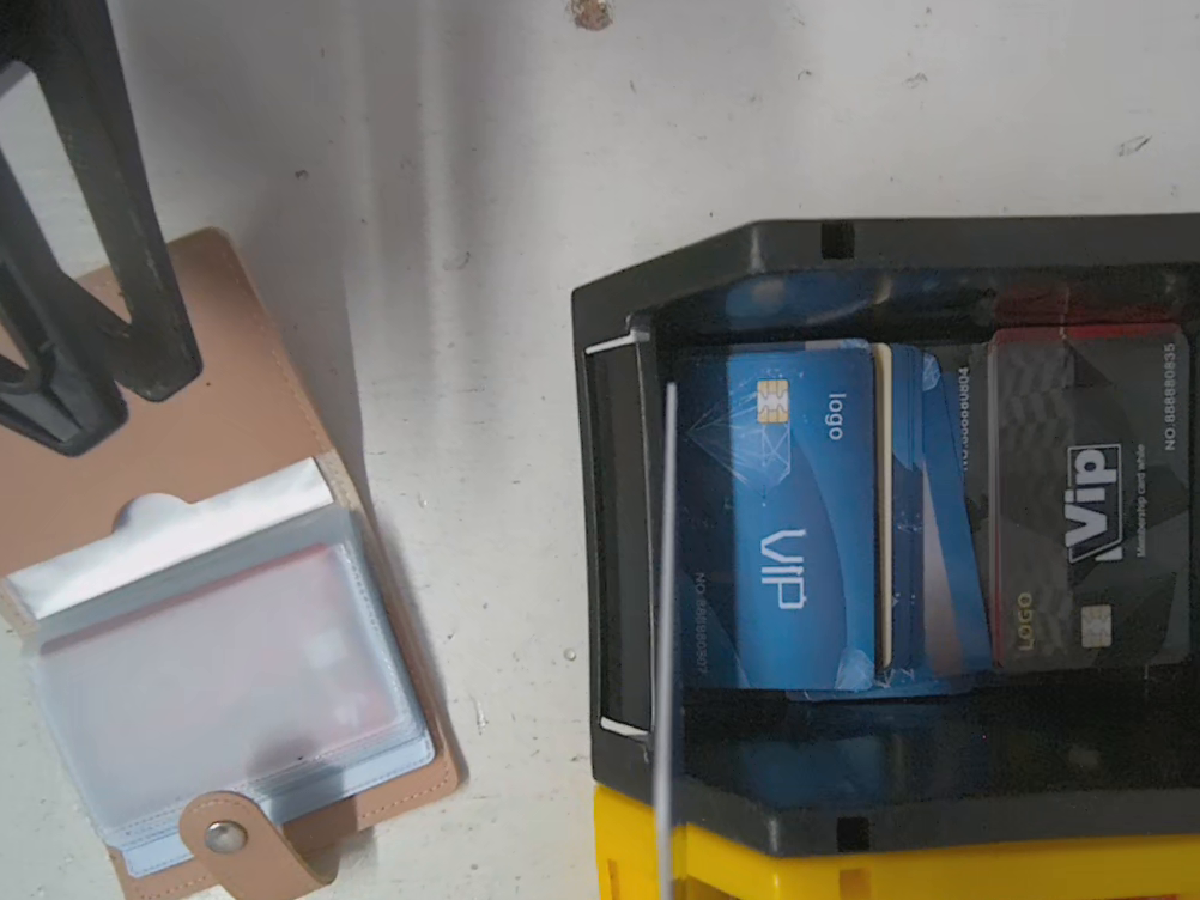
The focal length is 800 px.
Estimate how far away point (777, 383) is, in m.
0.22
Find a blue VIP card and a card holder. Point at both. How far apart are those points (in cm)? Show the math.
Blue VIP card: at (779, 408), depth ≈ 21.8 cm
Card holder: at (12, 503), depth ≈ 23.2 cm
Offset across the image ≈ 22.1 cm
Depth offset = 23.2 − 21.8 = 1.4 cm
Straight-line distance = √(offset across the image² + depth offset²) = √(22.1² + 1.4²) = 22.1 cm
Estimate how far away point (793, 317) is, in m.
0.20
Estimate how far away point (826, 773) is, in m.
0.18
